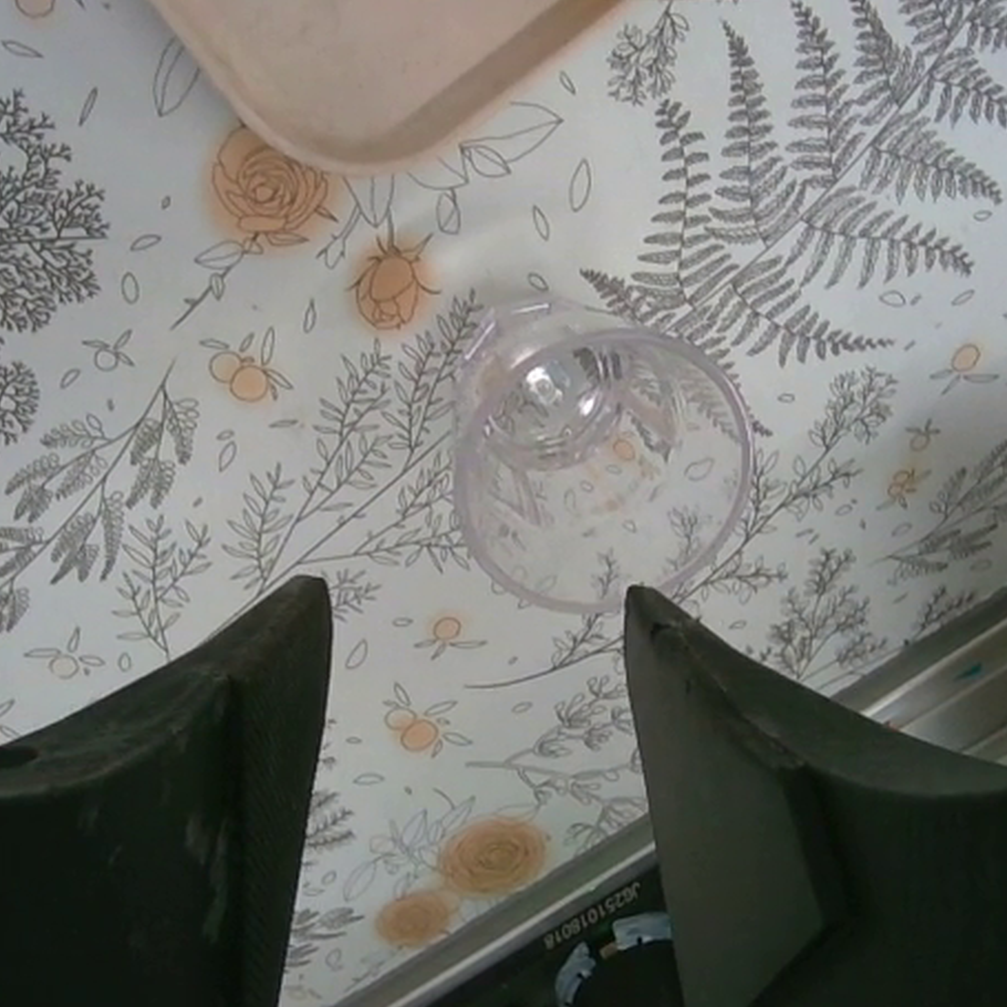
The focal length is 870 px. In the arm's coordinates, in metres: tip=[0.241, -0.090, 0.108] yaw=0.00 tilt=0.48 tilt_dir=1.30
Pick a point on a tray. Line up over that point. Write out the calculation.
Tray: at (346, 49)
Going straight down, the gripper lands at: (429, 413)
Error right in the image: about -0.017 m
Error up in the image: about 0.092 m
Image right, in the arm's axes = (cos(yaw), sin(yaw)) = (cos(0.00), sin(0.00)) = (1.000, 0.000)
Image up, in the arm's axes = (-sin(yaw), cos(yaw)) = (0.000, 1.000)
Move = error right * image right + error up * image up = -0.017 * (1.000, 0.000) + 0.092 * (0.000, 1.000) = (-0.017, 0.092) m
Target = tip + move = (0.241, -0.090) + (-0.017, 0.092) = (0.224, 0.002) m
Length of the move = sqrt((-0.017)^2 + 0.092^2) = 0.094 m
Lined up before the move (within 0.02 m)? 0.094 >= 0.02, so no
